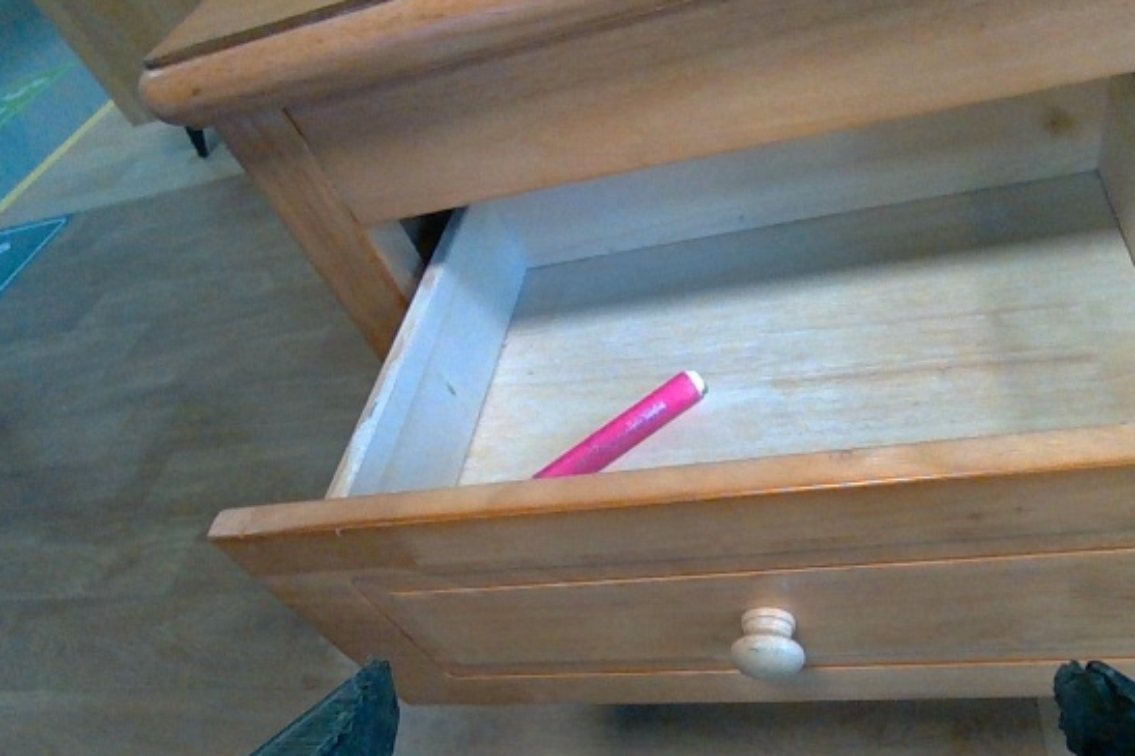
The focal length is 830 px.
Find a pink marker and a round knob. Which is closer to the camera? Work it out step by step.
Pink marker: at (661, 404), depth ≈ 39.7 cm
Round knob: at (767, 653), depth ≈ 26.7 cm
Compare the depths: 26.7 < 39.7
Closer to the camera: round knob
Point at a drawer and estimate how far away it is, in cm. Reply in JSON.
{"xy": [997, 440], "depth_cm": 21.5}
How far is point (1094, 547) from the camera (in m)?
0.231
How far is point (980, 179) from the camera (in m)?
0.432
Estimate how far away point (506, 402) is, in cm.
44.4
